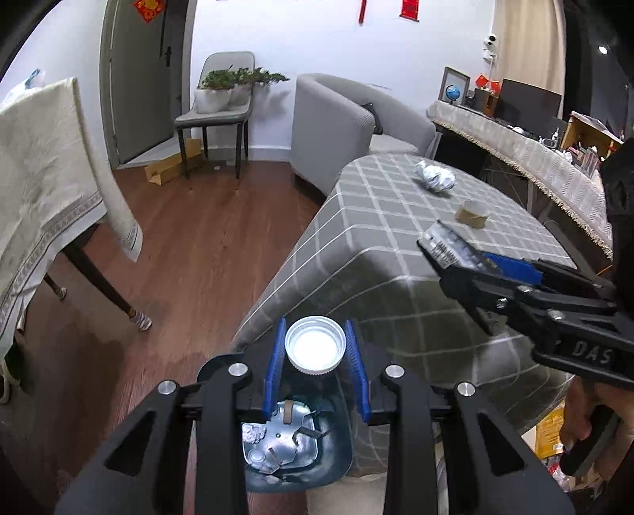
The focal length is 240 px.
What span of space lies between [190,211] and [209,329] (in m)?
0.695

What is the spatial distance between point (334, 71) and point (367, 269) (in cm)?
160.7

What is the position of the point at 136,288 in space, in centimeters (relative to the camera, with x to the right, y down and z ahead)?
(-65.9, 9.6, 71.7)

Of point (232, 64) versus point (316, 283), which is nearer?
point (316, 283)

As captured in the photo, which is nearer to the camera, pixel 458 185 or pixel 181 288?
pixel 458 185

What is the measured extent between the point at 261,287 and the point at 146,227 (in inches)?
27.26

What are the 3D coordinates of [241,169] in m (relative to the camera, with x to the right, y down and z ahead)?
(-0.482, -0.615, 1.476)

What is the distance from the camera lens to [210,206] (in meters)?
1.131

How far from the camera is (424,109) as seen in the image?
1399 mm

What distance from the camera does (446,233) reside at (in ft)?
0.399

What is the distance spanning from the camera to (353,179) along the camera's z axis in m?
0.302

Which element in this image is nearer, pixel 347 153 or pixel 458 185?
pixel 458 185

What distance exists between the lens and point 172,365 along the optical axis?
0.558 meters

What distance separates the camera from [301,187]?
1363mm

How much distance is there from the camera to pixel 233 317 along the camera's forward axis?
2.343 feet

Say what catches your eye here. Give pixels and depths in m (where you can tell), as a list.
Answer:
- blue trash bin [337, 456]: 0.427 m
- white bottle cap [315, 349]: 0.121 m
- long cluttered counter [535, 159]

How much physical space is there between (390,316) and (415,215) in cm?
12.4

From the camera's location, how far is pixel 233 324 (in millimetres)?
697
